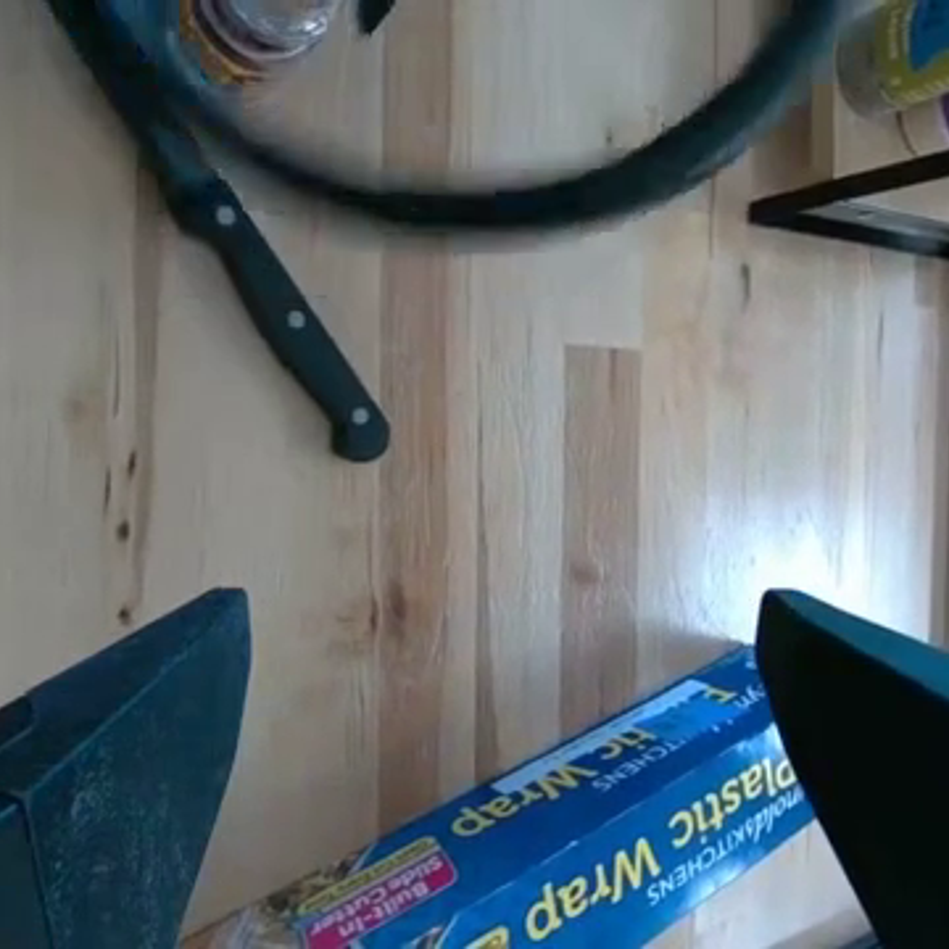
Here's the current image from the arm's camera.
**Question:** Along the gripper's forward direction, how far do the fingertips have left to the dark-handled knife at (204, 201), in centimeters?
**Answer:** 18.4cm.

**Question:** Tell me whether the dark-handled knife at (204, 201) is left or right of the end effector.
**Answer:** Left.

